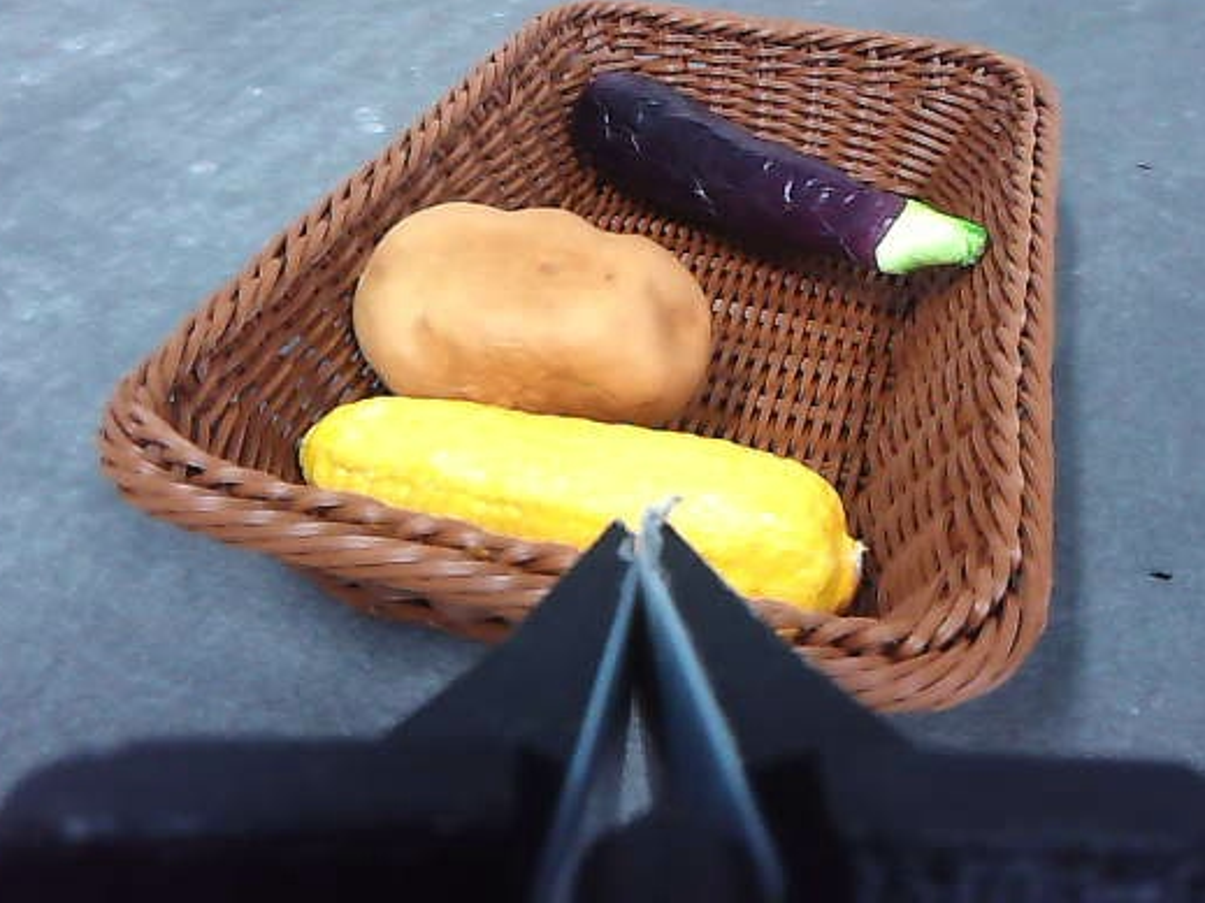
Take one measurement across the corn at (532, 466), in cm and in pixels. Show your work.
Actual size ≈ 12.5 cm
Endpoints: (327, 415), (863, 550)
Size in pixels = √((863 − 327)² + (550 − 415)²) = 553 px
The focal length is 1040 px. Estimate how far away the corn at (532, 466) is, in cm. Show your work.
Distance from the camera = focal length × actual size / size in pixels = 1040 × 12.5 / 553 = 23.5 cm
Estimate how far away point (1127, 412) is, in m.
0.325
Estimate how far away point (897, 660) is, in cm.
17.4
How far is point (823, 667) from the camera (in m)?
0.170
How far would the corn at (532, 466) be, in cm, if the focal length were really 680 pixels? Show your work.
Distance from the camera = focal length × actual size / size in pixels = 680 × 12.5 / 553 = 15.4 cm
